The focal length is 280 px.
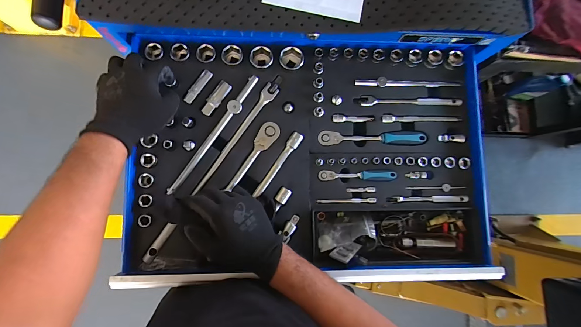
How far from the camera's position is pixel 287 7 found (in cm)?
43.0

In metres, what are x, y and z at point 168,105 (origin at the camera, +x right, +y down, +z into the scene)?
(-0.178, -0.084, 0.414)

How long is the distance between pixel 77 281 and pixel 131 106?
218 millimetres

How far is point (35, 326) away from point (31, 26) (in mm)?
1835

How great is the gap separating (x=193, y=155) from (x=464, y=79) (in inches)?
20.01

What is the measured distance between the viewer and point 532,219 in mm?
1540

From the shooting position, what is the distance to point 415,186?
0.502 metres

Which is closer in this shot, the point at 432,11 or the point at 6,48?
the point at 432,11

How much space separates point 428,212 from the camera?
19.85 inches

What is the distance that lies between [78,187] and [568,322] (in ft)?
3.483

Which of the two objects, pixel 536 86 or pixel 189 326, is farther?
pixel 536 86

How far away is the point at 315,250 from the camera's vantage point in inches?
18.55

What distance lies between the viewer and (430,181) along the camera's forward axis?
0.501 meters

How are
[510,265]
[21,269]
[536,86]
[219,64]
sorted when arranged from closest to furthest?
[21,269], [219,64], [510,265], [536,86]

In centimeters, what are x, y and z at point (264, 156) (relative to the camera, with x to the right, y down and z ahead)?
(-4.5, -1.2, 48.4)

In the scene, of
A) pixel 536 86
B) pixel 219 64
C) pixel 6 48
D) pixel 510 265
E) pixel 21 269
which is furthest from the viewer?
pixel 6 48

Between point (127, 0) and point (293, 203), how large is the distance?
394 millimetres

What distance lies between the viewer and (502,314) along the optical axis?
122.4cm

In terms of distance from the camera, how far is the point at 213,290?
1.256ft

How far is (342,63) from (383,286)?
43.78 inches

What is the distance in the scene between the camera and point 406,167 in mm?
491

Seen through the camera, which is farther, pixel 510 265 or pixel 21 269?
pixel 510 265

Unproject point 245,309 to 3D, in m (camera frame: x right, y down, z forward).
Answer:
(-0.053, 0.172, 0.335)
